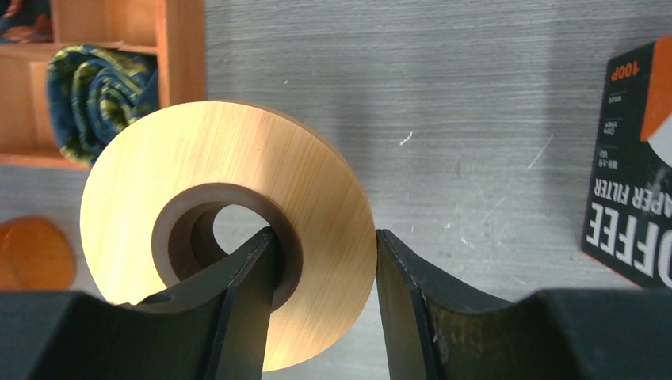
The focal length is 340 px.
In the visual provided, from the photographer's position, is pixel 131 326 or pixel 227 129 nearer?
pixel 131 326

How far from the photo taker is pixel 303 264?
5.19 inches

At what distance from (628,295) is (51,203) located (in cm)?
42.1

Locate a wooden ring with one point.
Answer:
[317, 166]

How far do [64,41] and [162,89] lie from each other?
0.09 metres

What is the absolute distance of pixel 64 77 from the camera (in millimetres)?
242

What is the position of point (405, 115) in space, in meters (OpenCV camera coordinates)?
(0.054, -0.058, 0.252)

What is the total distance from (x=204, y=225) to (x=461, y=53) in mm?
204

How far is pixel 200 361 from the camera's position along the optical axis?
2.46 inches

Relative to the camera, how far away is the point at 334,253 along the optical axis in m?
0.13

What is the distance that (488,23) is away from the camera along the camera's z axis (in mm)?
231

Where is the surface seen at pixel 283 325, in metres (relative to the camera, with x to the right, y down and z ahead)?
(-0.020, 0.054, 0.141)

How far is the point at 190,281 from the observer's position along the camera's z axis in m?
0.09

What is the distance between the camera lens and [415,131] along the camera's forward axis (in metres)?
0.25

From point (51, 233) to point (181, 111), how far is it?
31.7cm

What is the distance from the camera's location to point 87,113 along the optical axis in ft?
0.83

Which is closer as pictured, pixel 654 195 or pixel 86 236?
pixel 86 236

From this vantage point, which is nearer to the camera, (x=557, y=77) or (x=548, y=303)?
(x=548, y=303)
